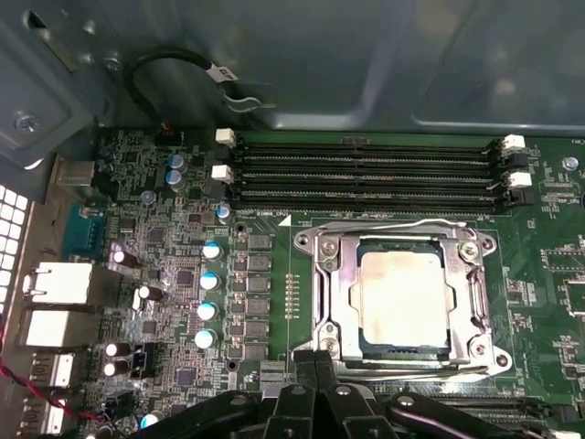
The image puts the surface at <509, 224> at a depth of 187 millimetres.
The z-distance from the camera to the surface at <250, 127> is 202 millimetres.
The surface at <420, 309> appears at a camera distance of 167 millimetres.
